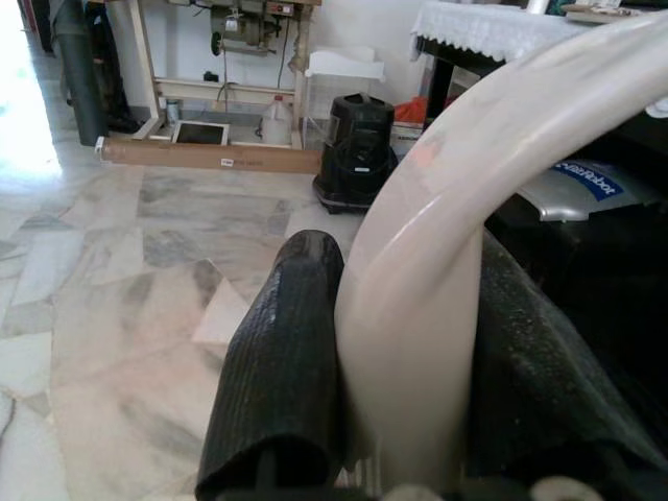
- straight-line distance the spot at (370,426) to the spot at (23,384) (centimetres): 100.5
- the spot at (589,130) distance to camera (centimetres): 7.1
- the spot at (23,384) depth from viewpoint (centimetres): 81.9
- depth to the spot at (605,55) (centimetres): 7.0
- the spot at (188,271)-the spot at (338,385) closer to camera: spot at (338,385)
- the spot at (370,426) observed depth (centimetres): 6.0
